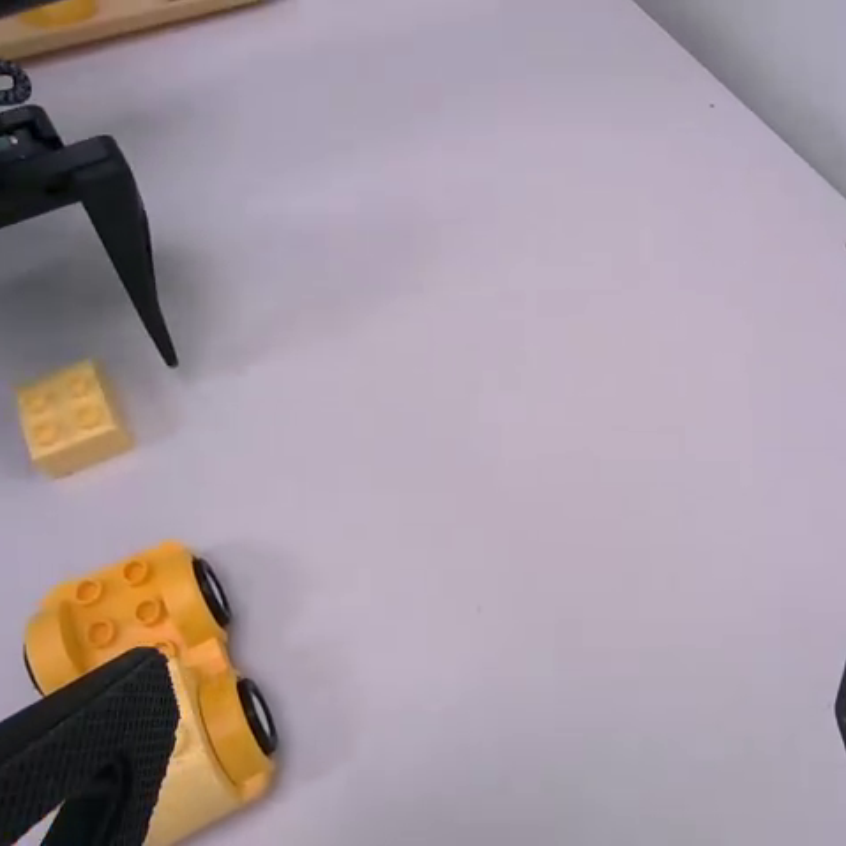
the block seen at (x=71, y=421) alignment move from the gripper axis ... left by 6.8 inches; down by 1.7 inches
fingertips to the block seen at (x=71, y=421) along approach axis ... 7.0 inches
